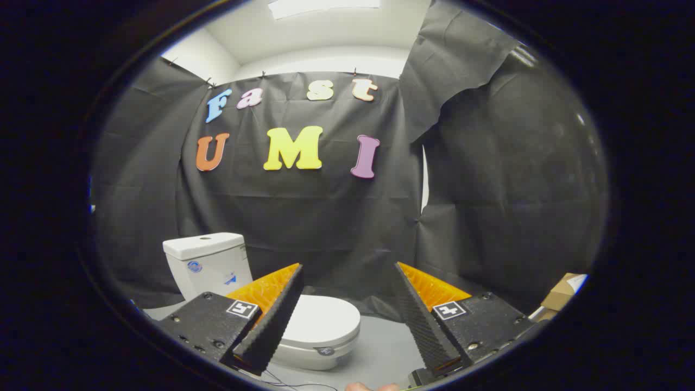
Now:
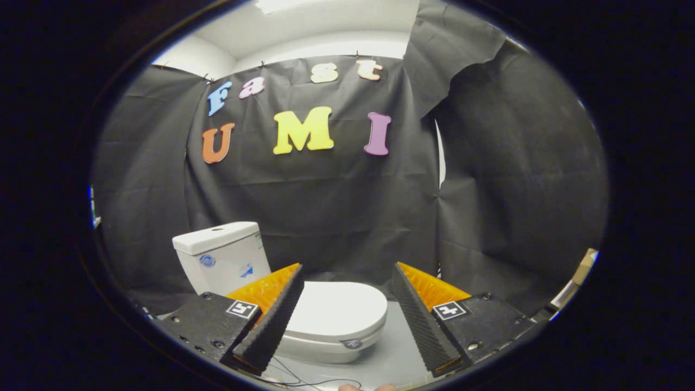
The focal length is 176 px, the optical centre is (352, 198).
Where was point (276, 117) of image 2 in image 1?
[269, 132]
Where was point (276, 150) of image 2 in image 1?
[266, 165]
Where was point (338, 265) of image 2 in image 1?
[319, 280]
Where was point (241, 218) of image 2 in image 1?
[227, 229]
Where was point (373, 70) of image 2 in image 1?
[368, 91]
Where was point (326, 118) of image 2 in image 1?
[316, 137]
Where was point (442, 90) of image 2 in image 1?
[433, 116]
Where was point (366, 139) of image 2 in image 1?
[353, 161]
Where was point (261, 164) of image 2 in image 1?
[251, 177]
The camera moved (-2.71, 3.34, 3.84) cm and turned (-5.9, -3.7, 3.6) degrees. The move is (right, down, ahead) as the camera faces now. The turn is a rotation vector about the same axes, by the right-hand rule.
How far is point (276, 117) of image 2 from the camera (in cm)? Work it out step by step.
In image 1: (269, 132)
Lens distortion: too large to triangulate
Depth ≈ 100.7 cm
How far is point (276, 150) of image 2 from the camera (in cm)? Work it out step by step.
In image 1: (266, 165)
Lens distortion: too large to triangulate
Depth ≈ 104.7 cm
